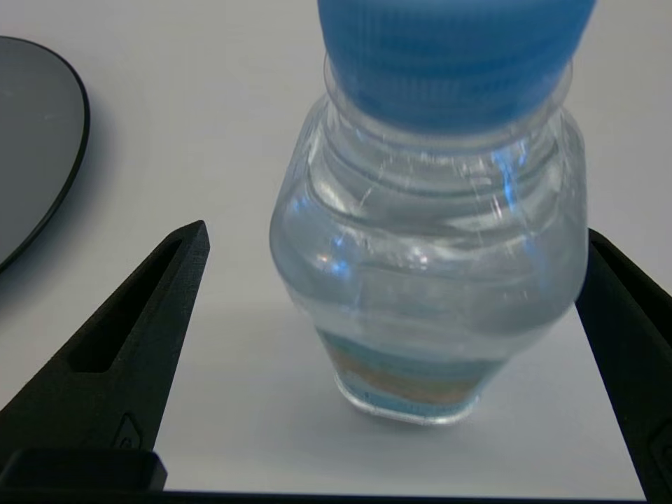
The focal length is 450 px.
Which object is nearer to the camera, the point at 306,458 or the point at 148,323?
the point at 148,323

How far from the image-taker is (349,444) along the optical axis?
17.6 cm

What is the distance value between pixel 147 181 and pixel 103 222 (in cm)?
3.3

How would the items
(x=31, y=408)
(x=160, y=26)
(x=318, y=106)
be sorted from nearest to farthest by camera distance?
(x=31, y=408) → (x=318, y=106) → (x=160, y=26)

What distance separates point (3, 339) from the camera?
214 mm

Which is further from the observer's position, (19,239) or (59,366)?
(19,239)

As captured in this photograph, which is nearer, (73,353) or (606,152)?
(73,353)

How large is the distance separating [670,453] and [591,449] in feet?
0.344

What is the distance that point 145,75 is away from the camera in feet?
0.997

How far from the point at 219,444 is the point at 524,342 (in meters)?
0.131

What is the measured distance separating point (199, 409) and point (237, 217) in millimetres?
97

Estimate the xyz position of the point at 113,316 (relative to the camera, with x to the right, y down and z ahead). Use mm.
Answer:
(-44, 13, 90)

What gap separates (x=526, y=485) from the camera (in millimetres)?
163

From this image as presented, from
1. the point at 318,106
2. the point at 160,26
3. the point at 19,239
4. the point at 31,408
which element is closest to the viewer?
the point at 31,408

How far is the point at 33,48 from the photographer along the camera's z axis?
289 millimetres

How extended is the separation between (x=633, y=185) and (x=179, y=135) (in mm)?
250

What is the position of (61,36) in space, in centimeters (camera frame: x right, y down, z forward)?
(-20.4, -16.0, 33.5)

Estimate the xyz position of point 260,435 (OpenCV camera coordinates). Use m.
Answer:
(-0.030, 0.074, 0.181)

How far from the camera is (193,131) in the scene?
0.272 m

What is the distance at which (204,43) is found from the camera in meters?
0.315

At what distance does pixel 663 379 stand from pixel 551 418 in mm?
106

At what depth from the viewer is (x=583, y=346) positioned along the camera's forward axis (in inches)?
7.32

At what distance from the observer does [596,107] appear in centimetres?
25.1
